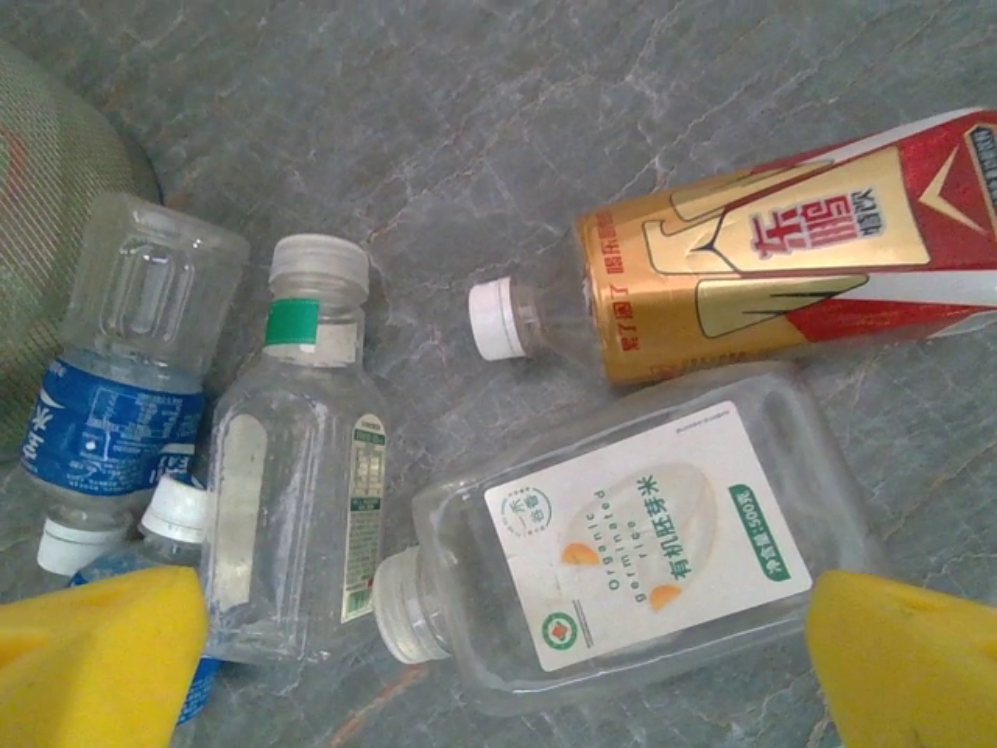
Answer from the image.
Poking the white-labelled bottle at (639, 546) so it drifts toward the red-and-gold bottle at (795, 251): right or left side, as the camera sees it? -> left
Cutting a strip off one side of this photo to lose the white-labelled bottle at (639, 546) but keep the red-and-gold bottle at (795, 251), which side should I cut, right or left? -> left
